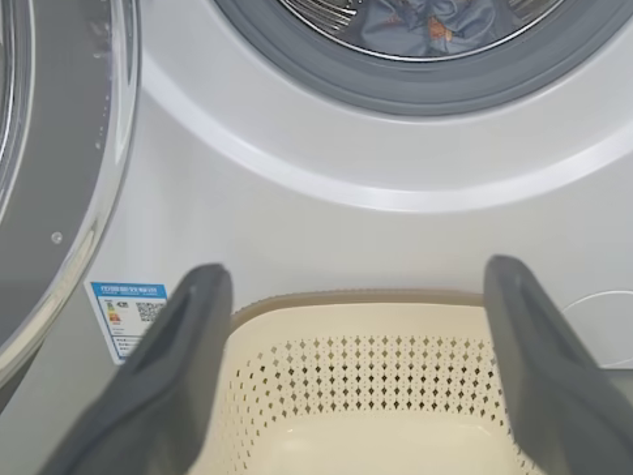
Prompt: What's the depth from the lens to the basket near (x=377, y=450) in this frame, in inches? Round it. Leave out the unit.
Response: 23

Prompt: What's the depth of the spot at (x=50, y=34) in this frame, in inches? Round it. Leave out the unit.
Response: 12

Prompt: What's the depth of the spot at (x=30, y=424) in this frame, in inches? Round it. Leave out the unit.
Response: 25

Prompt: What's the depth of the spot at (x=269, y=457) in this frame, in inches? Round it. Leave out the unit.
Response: 23

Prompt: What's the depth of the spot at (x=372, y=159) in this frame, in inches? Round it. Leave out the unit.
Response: 19

